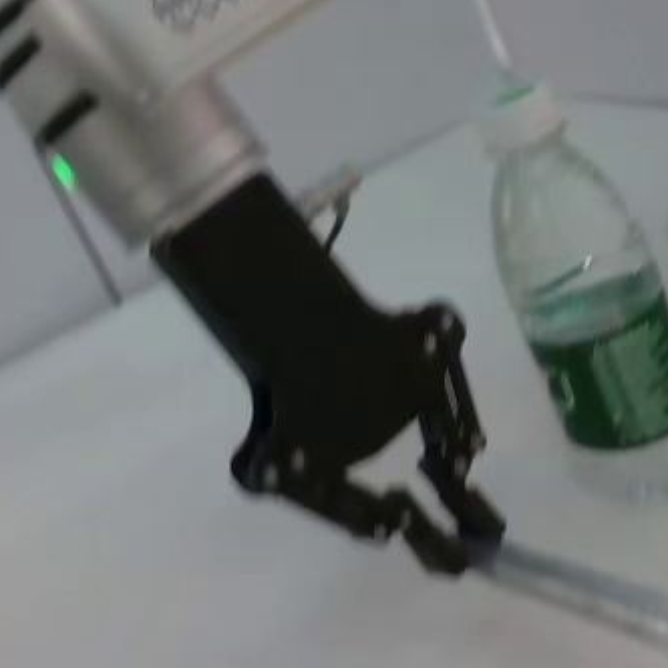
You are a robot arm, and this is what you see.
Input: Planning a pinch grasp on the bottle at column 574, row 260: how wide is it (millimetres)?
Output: 55 millimetres.
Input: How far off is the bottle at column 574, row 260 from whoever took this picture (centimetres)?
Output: 46 centimetres.
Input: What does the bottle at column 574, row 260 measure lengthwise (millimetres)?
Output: 177 millimetres.
